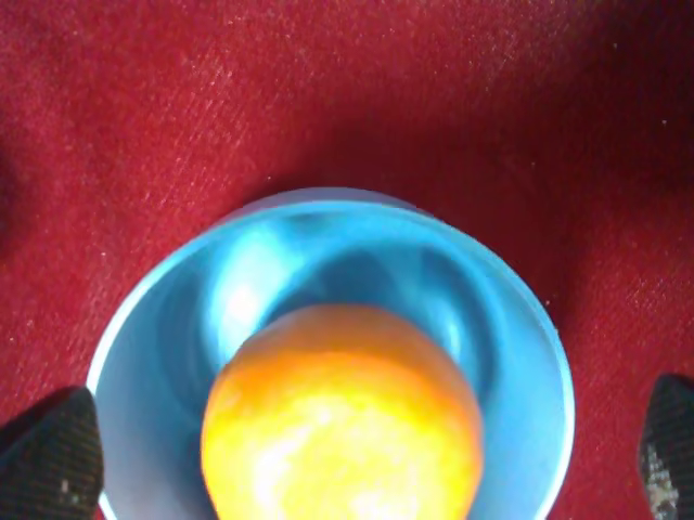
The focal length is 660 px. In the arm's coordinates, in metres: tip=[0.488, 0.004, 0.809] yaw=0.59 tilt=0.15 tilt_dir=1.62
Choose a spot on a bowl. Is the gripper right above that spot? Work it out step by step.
Bowl: pixel (521, 324)
Where the gripper would land: (354, 346)
Error right in the image ≈ 0.046 m
Error up in the image ≈ -0.002 m
Image right, in the arm's axes = (cos(yaw), sin(yaw)) = (cos(0.59), sin(0.59)) = (0.831, 0.556)
Image up, in the arm's axes = (-sin(yaw), cos(yaw)) = (-0.556, 0.831)
Move = error right · image right + error up · image up = 0.046 · (0.831, 0.556) + (-0.002) · (-0.556, 0.831) = (0.039, 0.024) m
Goal = tip + move = (0.488, 0.004) + (0.039, 0.024) = (0.527, 0.028) m
Distance to move = √(0.039² + 0.024²) = 0.046 m
Lined up (within 0.02 m)? 0.046 ≥ 0.02, so no
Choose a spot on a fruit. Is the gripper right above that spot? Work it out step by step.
Fruit: pixel (342, 418)
Where the gripper would land: (354, 346)
Error right in the image ≈ -0.004 m
Error up in the image ≈ -0.013 m
Image right, in the arm's axes = (cos(yaw), sin(yaw)) = (cos(0.59), sin(0.59)) = (0.831, 0.556)
Image up, in the arm's axes = (-sin(yaw), cos(yaw)) = (-0.556, 0.831)
Move = error right · image right + error up · image up = -0.004 · (0.831, 0.556) + (-0.013) · (-0.556, 0.831) = (0.004, -0.013) m
Goal = tip + move = (0.488, 0.004) + (0.004, -0.013) = (0.492, -0.009) m
Distance to move = √(0.004² + (-0.013)²) = 0.014 m
Lined up (within 0.02 m)? 0.014 < 0.02, so yes
